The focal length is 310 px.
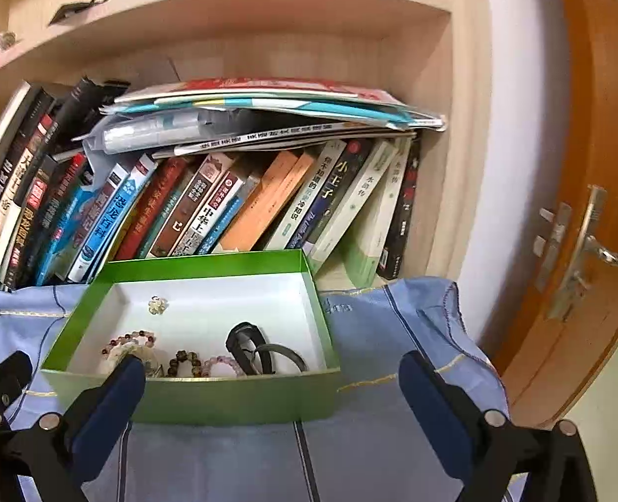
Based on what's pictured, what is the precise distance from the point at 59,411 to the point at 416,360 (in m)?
0.35

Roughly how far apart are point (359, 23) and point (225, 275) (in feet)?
1.31

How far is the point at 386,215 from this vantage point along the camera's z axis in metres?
0.40

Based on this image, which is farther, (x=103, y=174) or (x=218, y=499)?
(x=103, y=174)

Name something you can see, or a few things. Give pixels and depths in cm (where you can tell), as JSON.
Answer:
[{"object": "orange door", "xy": [585, 223]}, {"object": "box", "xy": [199, 397], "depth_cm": 21.3}, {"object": "black band", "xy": [246, 342]}]

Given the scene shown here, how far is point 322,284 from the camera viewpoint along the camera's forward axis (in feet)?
1.48

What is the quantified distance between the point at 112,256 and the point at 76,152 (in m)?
0.16

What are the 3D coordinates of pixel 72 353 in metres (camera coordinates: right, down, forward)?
(-0.249, 0.107, 0.239)

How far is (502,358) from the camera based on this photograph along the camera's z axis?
390 mm

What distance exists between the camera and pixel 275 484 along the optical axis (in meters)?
0.19

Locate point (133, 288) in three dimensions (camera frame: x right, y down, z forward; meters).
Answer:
(-0.245, 0.051, 0.374)

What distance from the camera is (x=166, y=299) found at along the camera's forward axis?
1.269 feet

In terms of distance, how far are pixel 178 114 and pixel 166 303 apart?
0.26 m

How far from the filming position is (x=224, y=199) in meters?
0.35

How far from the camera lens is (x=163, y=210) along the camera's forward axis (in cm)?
35.6

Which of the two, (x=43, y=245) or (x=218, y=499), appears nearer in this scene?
(x=218, y=499)

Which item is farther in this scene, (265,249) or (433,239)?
(265,249)

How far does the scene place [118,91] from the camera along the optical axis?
0.32 metres
